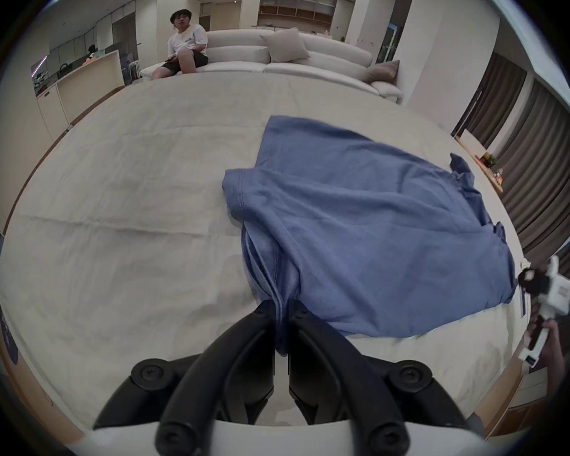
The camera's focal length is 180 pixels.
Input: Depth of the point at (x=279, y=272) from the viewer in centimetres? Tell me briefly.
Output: Depth: 15.5 cm.
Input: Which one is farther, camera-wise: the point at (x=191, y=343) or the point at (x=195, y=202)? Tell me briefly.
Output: Probably the point at (x=195, y=202).
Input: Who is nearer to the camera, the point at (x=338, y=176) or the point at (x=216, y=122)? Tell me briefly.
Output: Should be the point at (x=338, y=176).
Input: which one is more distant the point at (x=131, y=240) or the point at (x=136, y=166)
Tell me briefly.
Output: The point at (x=136, y=166), by depth.
